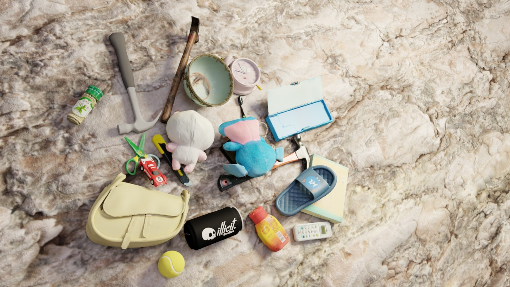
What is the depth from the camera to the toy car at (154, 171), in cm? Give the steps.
Edges: (143, 158), (161, 185)
Physical span across the line of sight ≈ 8.5 cm
Span in pixels = sqrt((161 - 143)^2 + (185 - 158)^2) = 32 px
Focal length ≈ 370 px
Distance from the camera = focal length * physical span / span in pixels = 370 * 8.5 / 32 = 98.3 cm
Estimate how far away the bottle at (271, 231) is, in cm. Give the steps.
Edges: (253, 209), (282, 248)
Physical span across the line of sight ≈ 14.0 cm
Span in pixels = sqrt((282 - 253)^2 + (248 - 209)^2) = 49 px
Distance from the camera = focal length * physical span / span in pixels = 370 * 14.0 / 49 = 105.7 cm
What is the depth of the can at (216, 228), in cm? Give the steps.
Edges: (185, 237), (241, 217)
Physical span across the line of sight ≈ 16.2 cm
Span in pixels = sqrt((241 - 185)^2 + (237 - 217)^2) = 59 px
Distance from the camera = focal length * physical span / span in pixels = 370 * 16.2 / 59 = 101.6 cm
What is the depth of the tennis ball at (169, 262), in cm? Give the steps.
Edges: (171, 250), (171, 278)
Physical span across the line of sight ≈ 6.9 cm
Span in pixels = 278 - 250 = 28 px
Distance from the camera = focal length * physical span / span in pixels = 370 * 6.9 / 28 = 91.2 cm
